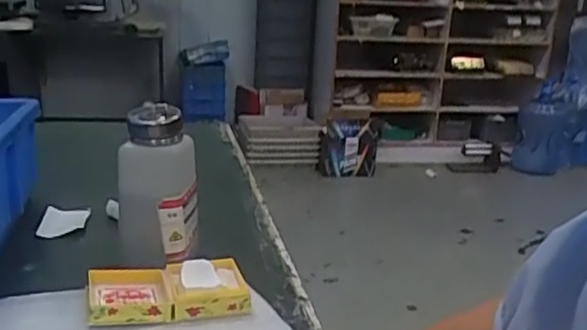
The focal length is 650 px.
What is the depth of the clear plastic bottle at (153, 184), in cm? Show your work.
Opposite edges: (158, 103), (157, 266)
True size ≈ 12.7 cm
Size in the image = √((158 - 157)² + (266 - 103)²) = 163 px
Depth = focal length · true size / size in the image = 650 · 12.7 / 163 = 50.6 cm
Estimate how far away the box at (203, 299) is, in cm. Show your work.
Opposite edges: (171, 293), (247, 284)
True size ≈ 5.5 cm
Size in the image = √((247 - 171)² + (293 - 284)²) = 77 px
Depth = focal length · true size / size in the image = 650 · 5.5 / 77 = 46.4 cm
